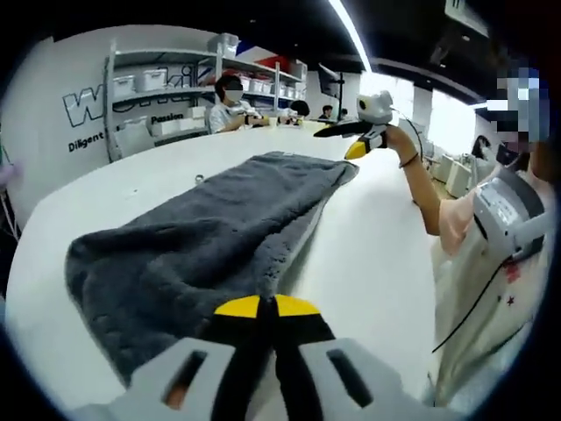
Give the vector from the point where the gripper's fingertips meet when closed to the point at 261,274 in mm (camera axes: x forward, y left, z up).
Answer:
(45, 12, -10)

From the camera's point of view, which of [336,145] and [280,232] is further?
[336,145]

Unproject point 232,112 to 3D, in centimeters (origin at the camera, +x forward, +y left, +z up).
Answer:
(163.9, 44.3, 99.2)

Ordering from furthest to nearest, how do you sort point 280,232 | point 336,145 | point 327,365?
point 336,145, point 280,232, point 327,365

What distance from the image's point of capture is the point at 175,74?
1.834 meters

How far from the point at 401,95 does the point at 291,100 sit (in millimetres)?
3328

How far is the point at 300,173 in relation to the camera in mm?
448

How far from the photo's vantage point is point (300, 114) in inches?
86.20

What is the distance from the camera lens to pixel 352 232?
268 millimetres

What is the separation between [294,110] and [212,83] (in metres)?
1.371

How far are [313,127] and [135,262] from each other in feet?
5.678

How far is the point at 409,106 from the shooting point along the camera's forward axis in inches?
143.94

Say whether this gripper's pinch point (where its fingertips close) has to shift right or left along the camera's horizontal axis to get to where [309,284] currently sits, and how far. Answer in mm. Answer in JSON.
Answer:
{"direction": "right", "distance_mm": 38}

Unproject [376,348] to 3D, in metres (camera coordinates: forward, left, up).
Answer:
(0.114, -0.091, -0.125)

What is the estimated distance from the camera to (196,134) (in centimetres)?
234.4

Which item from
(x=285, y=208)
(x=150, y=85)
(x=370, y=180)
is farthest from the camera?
(x=150, y=85)

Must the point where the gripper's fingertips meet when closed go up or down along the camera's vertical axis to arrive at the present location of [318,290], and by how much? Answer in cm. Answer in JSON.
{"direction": "down", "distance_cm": 3.4}

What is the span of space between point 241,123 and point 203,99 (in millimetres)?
1607

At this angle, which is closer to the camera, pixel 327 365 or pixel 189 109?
pixel 327 365

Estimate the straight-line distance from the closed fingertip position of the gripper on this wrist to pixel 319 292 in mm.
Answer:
79

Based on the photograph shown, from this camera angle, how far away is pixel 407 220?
0.995 feet

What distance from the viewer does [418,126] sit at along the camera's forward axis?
3.674 meters

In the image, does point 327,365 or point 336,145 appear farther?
point 336,145

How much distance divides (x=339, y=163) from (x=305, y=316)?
0.537 metres

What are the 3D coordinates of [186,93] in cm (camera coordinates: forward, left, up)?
(192.7, 123.7, 161.1)

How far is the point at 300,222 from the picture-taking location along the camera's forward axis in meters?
0.267

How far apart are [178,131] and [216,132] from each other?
0.762 m
